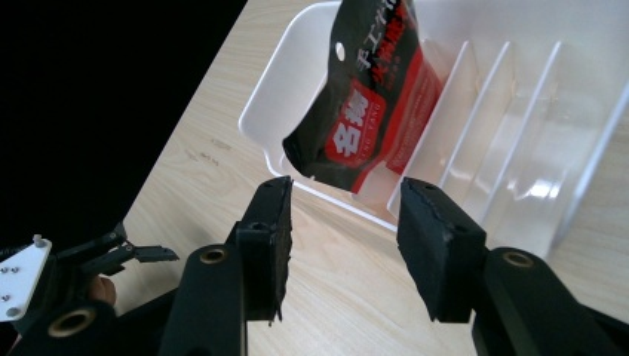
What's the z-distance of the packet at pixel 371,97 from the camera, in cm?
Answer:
The camera is 16.9 cm from the packet at pixel 371,97.
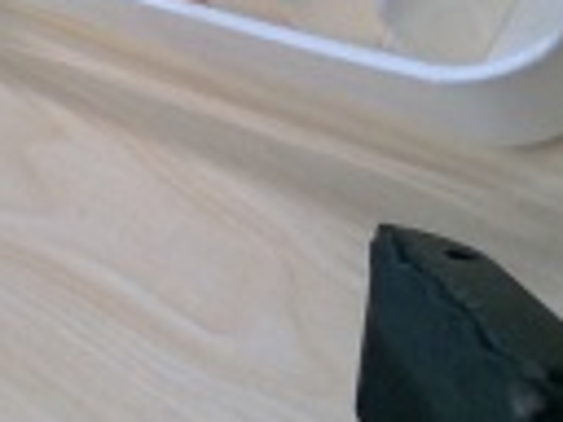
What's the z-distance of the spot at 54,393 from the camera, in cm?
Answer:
The camera is 25.6 cm from the spot at 54,393.
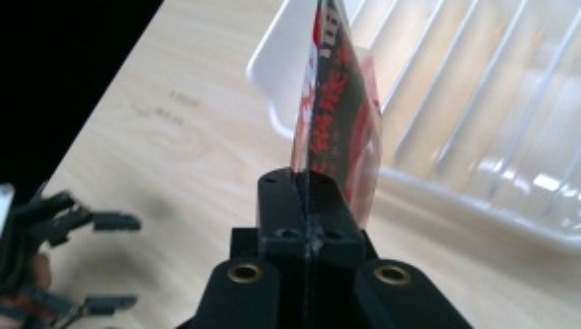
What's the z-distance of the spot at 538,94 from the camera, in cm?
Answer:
The camera is 30.0 cm from the spot at 538,94.
